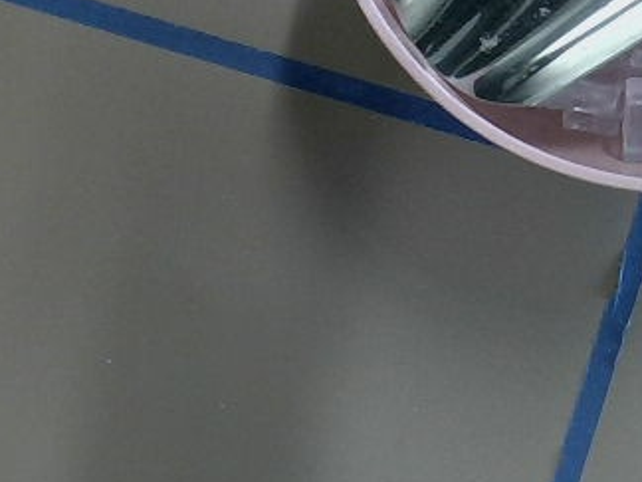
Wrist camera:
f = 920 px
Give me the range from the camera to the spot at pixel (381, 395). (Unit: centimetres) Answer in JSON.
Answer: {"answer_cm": 34.6}
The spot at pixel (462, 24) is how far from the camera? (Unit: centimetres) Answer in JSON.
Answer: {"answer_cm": 28.4}
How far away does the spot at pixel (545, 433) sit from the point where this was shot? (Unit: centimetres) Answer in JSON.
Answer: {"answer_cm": 34.1}
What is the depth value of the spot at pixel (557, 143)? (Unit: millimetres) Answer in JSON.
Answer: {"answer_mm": 289}
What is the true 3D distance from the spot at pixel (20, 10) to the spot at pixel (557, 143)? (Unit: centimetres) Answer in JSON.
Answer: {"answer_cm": 20.8}
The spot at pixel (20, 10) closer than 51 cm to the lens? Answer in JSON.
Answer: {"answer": true}
